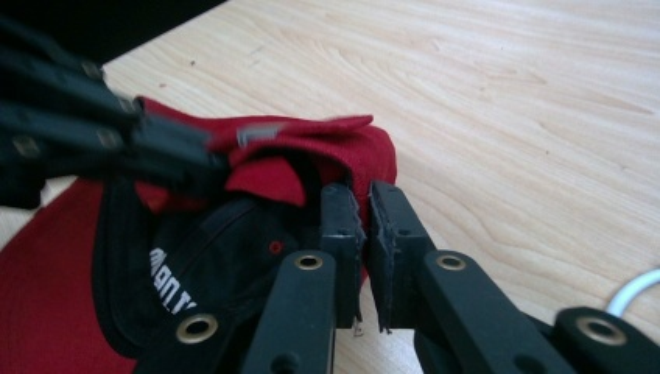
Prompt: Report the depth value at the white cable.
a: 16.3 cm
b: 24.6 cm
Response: a

